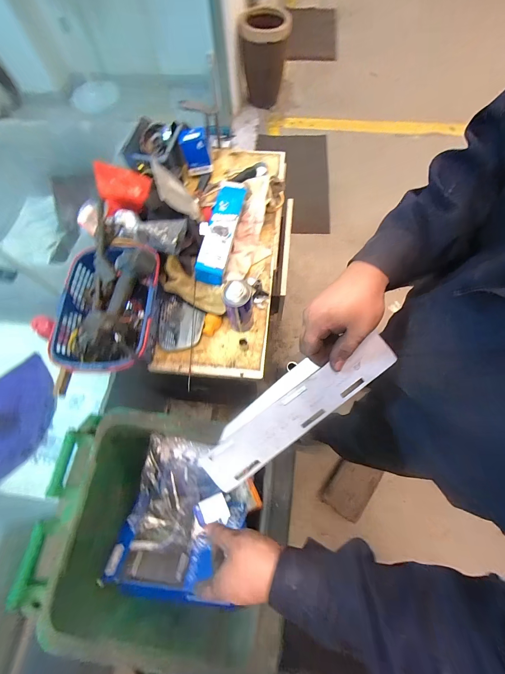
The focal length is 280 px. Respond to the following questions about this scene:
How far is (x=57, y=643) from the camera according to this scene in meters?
0.513

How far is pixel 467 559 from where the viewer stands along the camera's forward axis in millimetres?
1052

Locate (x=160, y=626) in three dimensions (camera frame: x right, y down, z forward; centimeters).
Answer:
(-18.9, 59.1, 57.3)

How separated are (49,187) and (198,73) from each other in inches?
57.91

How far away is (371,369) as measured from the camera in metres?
0.362

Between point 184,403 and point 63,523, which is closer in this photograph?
point 63,523

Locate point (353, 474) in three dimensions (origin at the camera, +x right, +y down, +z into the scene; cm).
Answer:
(42.1, 57.4, 117.2)

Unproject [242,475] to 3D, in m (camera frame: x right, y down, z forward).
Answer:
(-0.013, 0.183, 0.371)

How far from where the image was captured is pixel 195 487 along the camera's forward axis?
2.686ft

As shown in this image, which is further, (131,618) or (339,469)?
(339,469)

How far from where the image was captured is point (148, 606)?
616 mm

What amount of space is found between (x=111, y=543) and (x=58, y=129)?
143.2 cm

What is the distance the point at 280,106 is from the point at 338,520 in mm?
2537

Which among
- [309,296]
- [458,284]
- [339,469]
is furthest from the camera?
[309,296]

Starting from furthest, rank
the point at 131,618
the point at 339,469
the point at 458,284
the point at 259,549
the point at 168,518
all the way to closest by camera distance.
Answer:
the point at 339,469, the point at 168,518, the point at 131,618, the point at 259,549, the point at 458,284

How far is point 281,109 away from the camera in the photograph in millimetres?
1984

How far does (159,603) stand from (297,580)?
0.537 metres

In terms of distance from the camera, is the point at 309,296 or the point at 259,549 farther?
the point at 309,296

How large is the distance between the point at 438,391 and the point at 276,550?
255 mm

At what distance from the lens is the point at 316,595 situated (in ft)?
0.932

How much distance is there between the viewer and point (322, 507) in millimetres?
1199

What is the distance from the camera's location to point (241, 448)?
1.204 feet

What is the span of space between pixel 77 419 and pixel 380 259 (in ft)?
3.418
